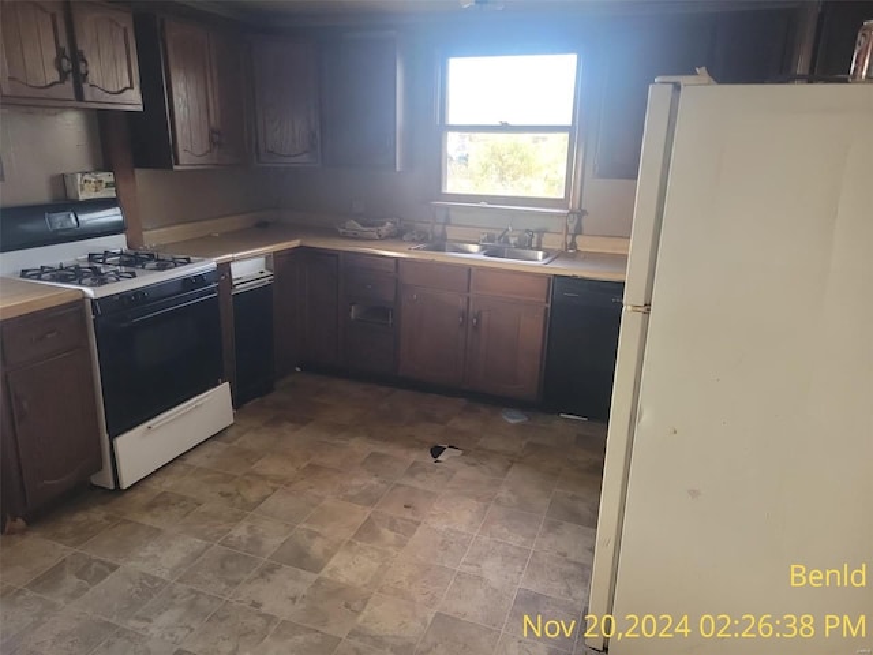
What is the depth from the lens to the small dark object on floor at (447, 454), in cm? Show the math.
Edges: (431, 457), (459, 448)
Actual size across the view ≈ 14.8 cm
Size in the image = √((459 − 431)² + (457 − 448)²) = 29 px
Focal length ≈ 600 px
Distance from the camera = focal length × actual size / size in the image = 600 × 14.8 / 29 = 306.2 cm
